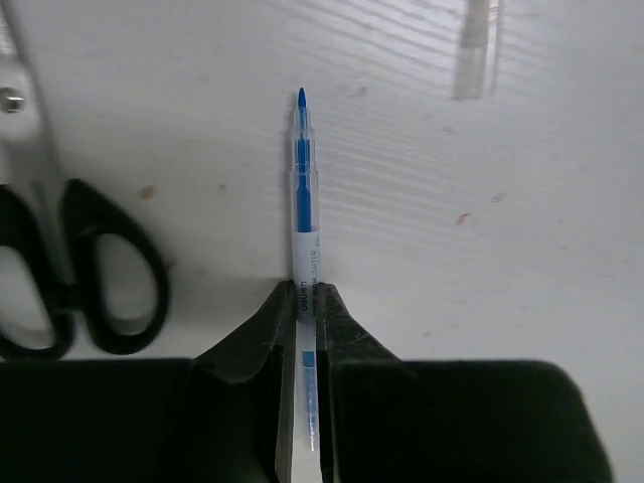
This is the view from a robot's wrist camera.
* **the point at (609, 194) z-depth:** 0.161 meters
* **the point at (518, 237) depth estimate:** 0.161 meters
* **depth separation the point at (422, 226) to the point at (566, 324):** 0.029 meters
